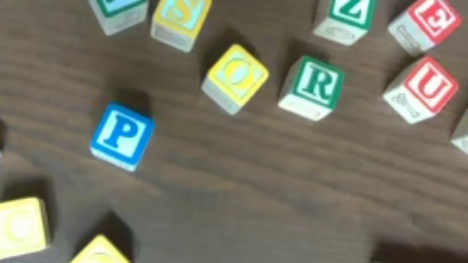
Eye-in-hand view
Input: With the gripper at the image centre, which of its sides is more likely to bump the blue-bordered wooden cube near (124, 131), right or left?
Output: left
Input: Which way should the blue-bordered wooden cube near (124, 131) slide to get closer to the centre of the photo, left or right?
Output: right
